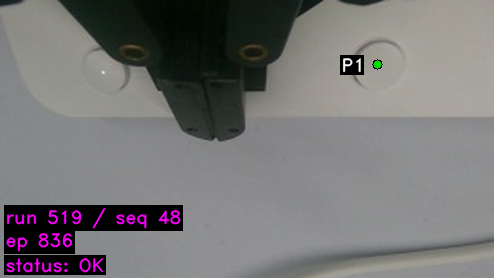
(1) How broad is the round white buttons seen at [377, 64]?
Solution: 1.4 cm
